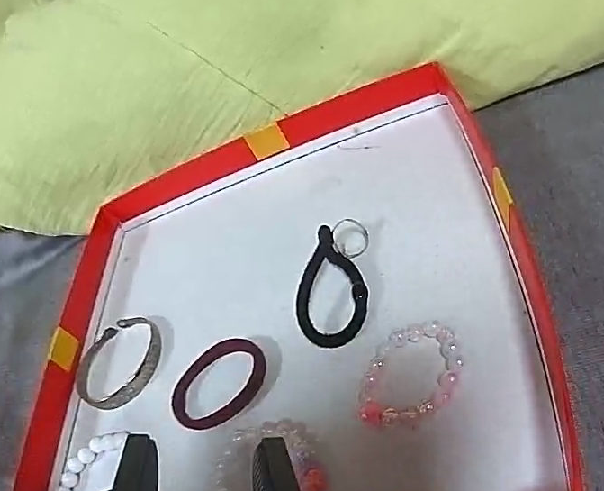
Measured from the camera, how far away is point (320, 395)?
0.773ft

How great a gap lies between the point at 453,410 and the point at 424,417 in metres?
0.012

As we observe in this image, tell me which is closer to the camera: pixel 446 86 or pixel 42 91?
pixel 446 86

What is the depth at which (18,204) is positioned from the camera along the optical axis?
1.328 ft

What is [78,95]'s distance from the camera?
1.207ft

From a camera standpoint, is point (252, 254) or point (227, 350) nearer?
point (227, 350)

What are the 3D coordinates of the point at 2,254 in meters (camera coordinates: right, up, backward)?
(-0.303, -0.004, -0.503)

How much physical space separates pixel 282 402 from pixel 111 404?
0.362 feet

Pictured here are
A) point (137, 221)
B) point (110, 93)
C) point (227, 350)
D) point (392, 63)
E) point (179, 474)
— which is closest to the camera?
point (179, 474)

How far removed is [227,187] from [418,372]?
21.1 cm

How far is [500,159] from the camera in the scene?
294mm

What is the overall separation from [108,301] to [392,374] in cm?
22.0

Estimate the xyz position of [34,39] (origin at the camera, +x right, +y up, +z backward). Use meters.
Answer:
(-0.207, 0.174, -0.388)

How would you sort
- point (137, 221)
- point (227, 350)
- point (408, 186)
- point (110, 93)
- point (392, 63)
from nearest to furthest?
point (227, 350), point (408, 186), point (392, 63), point (110, 93), point (137, 221)

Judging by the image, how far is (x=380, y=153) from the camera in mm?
330

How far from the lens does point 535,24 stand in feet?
0.968

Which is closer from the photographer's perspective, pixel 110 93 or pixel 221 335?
pixel 221 335

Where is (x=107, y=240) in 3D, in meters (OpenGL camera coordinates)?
(-0.144, 0.005, -0.393)

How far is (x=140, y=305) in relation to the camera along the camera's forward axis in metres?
0.339

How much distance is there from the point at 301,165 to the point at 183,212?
0.308 ft

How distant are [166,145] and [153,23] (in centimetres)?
8.9

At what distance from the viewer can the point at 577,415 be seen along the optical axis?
183 mm

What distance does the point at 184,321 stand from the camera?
310 millimetres
